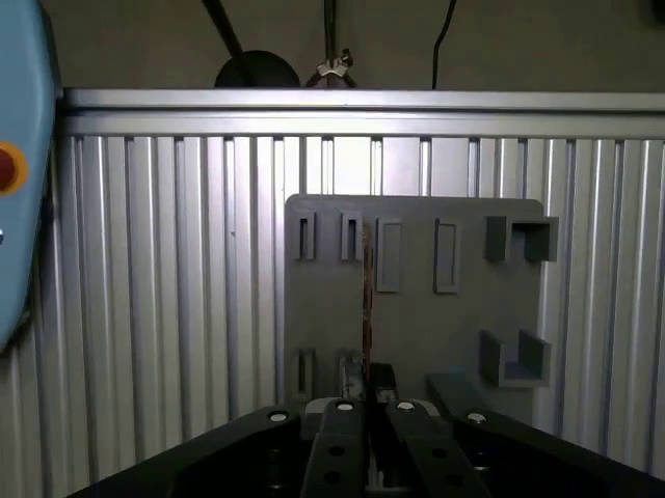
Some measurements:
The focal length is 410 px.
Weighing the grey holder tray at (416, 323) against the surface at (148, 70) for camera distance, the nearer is the grey holder tray at (416, 323).
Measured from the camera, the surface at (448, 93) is 32.4 cm away.
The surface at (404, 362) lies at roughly 33.4 cm from the camera.
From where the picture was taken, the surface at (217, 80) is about 104.9 cm away.
